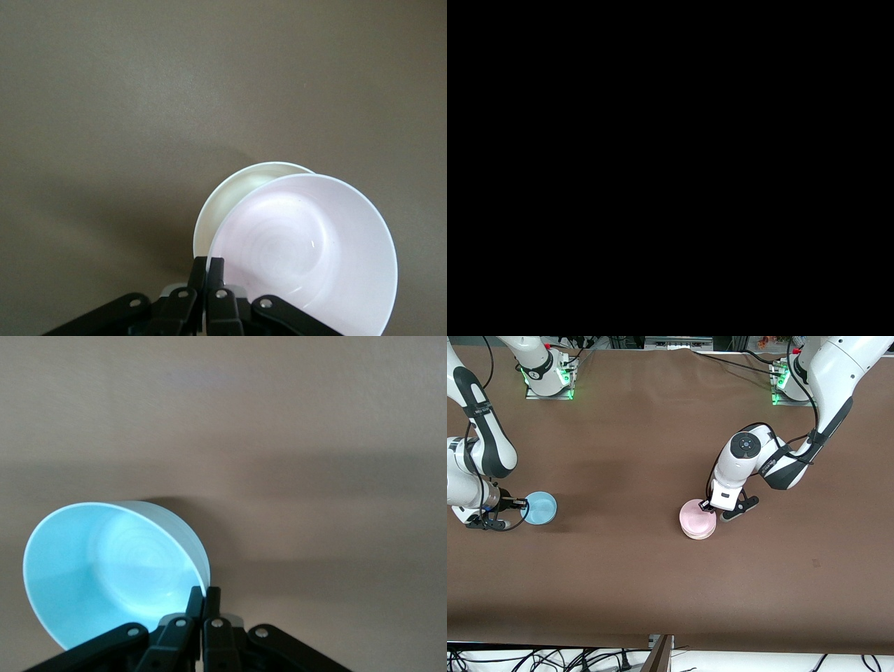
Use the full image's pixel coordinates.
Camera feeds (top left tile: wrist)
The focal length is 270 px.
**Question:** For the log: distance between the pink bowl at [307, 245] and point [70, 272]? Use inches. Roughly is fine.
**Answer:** about 7in

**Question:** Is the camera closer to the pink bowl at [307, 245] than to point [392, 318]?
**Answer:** yes

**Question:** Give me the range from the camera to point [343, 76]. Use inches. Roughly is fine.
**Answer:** about 9in

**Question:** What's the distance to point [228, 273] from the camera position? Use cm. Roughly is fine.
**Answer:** about 18cm

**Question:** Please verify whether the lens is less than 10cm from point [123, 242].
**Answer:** no

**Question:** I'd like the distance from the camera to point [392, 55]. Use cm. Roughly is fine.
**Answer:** about 24cm

